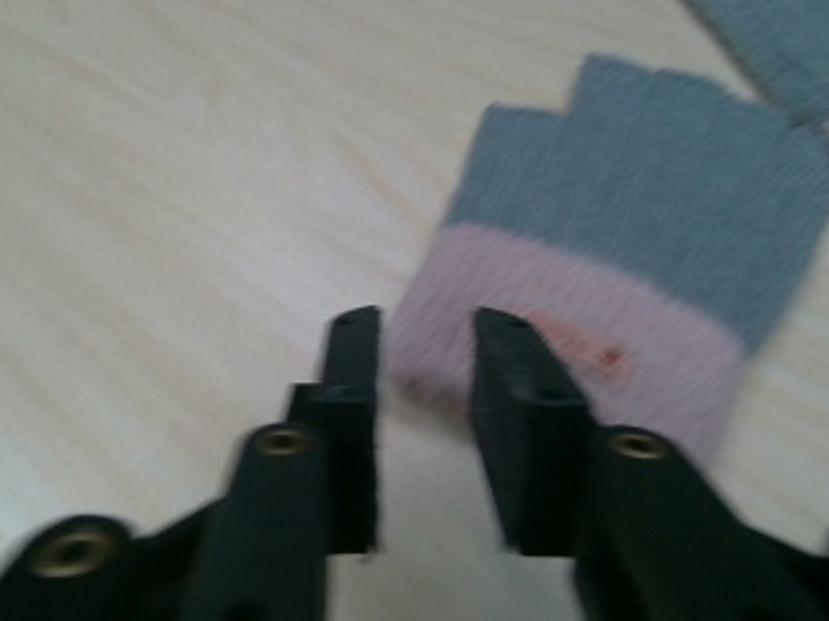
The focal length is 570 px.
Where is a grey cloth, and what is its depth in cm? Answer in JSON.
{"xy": [669, 182], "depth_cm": 17.3}
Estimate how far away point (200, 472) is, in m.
0.139
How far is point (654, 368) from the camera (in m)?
0.133
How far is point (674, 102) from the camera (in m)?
0.193
